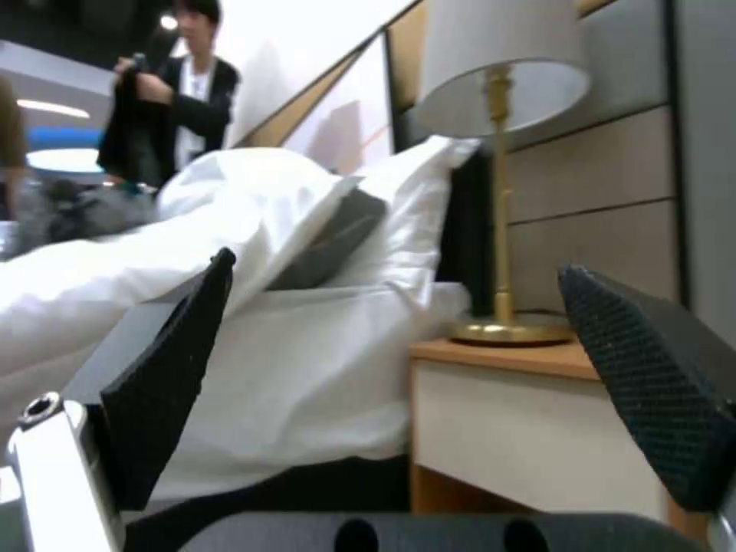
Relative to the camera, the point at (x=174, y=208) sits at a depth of 66.4 centimetres.
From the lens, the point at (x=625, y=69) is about 69.7 centimetres away.
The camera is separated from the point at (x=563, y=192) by 78.9 centimetres.
